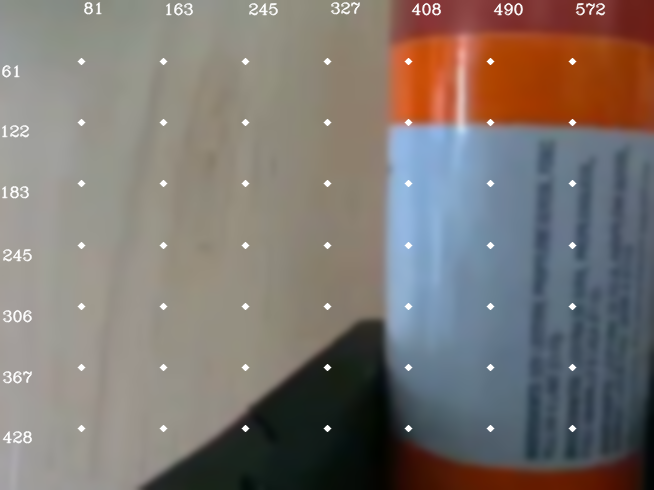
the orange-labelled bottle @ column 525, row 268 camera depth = 0.073 m
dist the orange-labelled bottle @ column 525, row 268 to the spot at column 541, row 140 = 0.013 m
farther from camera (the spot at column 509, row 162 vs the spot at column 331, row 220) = the spot at column 331, row 220
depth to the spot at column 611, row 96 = 0.071 m
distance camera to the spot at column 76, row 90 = 0.123 m
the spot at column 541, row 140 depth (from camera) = 0.071 m
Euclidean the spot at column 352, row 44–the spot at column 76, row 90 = 0.045 m
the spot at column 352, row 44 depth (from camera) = 0.110 m
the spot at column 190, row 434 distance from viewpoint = 0.125 m
